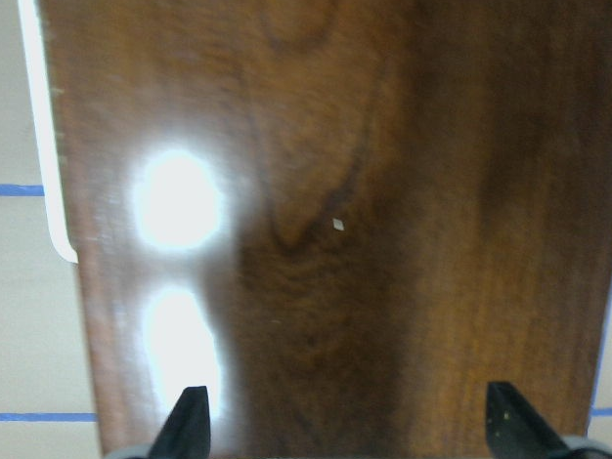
> Give the depth of the point at (279, 214) relative to the camera. Report lengths in centimeters. Number only.
20.8
> What's the range from the camera to the point at (571, 83)? Report lengths in centimeters. Number only.
19.9
> How far back from the lens is the point at (538, 53)? Report lengths in centimeters. Number only.
19.5
> Distance of the point at (190, 272) relative to the point at (422, 160)? Report lengths in centimeters. Number only.
11.9
> Looking at this photo, what's the depth of the point at (108, 267)? Report lengths in centimeters. Number only.
21.1
> For this image, determine the depth of the point at (254, 108). Report lengths in centimeters. Number only.
19.7
> Tell me how far into the scene the point at (190, 272) sits, measured from the camera. Report lengths in centimeters. Number only.
21.4
